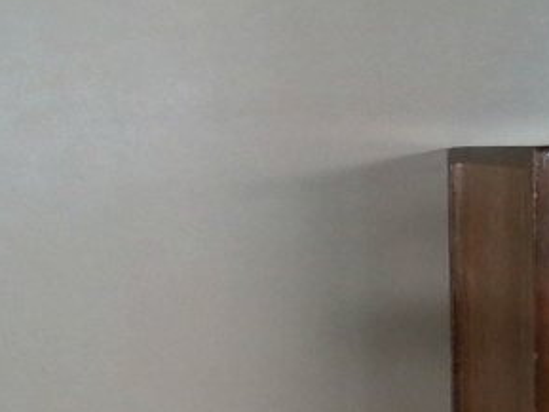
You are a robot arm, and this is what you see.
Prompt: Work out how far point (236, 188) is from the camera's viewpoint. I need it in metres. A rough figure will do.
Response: 0.61m

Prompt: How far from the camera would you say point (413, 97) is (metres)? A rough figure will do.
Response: 0.60m

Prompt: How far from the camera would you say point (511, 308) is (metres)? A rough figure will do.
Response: 0.44m

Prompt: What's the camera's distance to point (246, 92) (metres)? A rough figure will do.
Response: 0.60m

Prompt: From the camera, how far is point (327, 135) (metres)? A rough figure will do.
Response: 0.60m

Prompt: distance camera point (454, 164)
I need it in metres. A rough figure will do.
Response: 0.58m

